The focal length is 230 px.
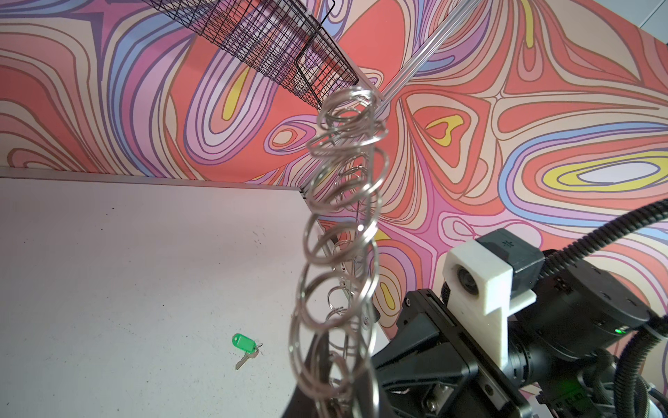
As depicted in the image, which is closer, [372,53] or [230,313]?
[230,313]

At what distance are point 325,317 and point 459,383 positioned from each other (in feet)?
1.669

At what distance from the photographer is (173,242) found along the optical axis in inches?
18.86

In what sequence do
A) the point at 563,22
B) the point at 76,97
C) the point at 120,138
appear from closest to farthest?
the point at 76,97 → the point at 120,138 → the point at 563,22

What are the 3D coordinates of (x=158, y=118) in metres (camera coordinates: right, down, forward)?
(-0.359, -0.165, 0.473)

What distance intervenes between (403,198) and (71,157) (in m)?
0.819

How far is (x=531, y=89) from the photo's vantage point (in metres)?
0.626

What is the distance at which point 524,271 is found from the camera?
5.42 inches

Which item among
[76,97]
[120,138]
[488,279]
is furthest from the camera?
[120,138]

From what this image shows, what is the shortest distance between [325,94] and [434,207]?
469 mm

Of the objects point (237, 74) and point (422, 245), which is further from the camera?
point (422, 245)

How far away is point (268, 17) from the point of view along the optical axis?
1.433 ft

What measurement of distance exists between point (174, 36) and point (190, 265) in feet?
1.277

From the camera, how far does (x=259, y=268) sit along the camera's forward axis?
0.587m

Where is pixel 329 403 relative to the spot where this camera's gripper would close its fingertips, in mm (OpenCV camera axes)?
(-2, 2, -29)

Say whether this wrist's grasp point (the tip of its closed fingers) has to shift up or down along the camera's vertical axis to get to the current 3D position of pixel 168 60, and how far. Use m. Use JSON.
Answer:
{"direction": "up", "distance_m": 0.291}

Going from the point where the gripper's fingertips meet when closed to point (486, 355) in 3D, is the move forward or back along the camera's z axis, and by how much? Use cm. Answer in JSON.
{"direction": "forward", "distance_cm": 7.4}

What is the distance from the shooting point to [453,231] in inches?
28.70

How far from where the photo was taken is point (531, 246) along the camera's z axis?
0.145 m

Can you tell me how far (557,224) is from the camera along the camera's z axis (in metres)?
0.600

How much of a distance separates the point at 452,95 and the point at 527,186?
1.078 feet

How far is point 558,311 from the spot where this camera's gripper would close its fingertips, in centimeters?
19.8

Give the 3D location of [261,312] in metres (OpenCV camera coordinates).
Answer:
(-0.163, 0.221, 0.519)

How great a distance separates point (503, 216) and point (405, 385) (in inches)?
26.13

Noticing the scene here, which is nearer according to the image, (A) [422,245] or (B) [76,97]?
(B) [76,97]

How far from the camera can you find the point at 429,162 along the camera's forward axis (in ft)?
2.514

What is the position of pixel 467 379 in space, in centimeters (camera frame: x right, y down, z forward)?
(9.1, 11.3, 16.2)
